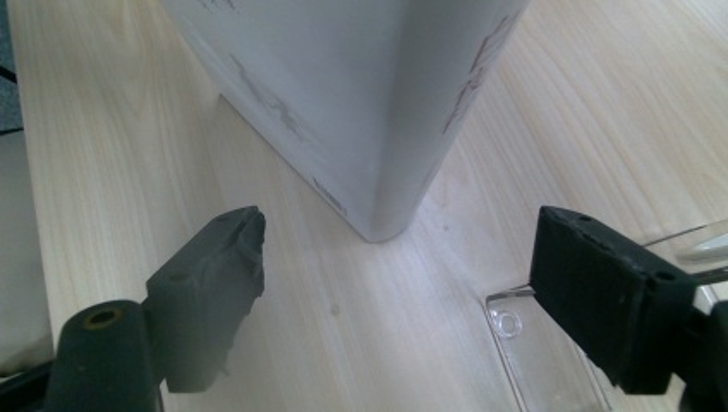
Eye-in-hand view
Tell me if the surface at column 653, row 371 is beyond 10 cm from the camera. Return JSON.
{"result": false}

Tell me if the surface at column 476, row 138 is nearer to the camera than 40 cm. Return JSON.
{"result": true}

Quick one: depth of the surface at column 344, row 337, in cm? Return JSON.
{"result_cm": 21}

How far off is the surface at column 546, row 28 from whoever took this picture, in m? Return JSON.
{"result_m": 0.28}

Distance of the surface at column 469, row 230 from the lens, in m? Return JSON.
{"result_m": 0.23}

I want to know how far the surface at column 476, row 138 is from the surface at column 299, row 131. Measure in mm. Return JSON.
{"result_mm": 144}

